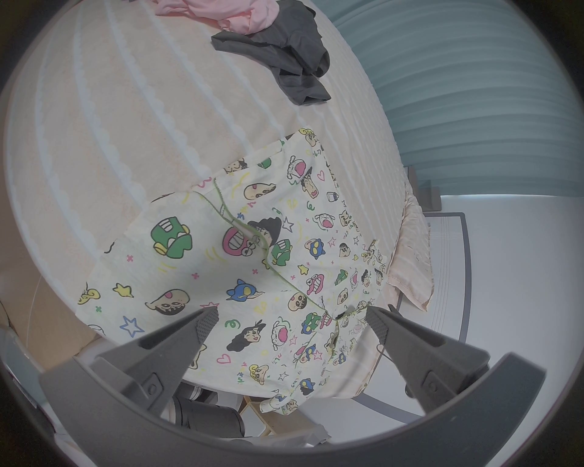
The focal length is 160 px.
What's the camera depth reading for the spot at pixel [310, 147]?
around 286 mm

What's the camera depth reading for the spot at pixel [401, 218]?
around 775 mm

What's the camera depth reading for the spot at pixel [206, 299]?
around 171 mm

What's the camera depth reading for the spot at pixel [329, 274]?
around 329 mm

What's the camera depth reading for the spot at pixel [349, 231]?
around 380 mm

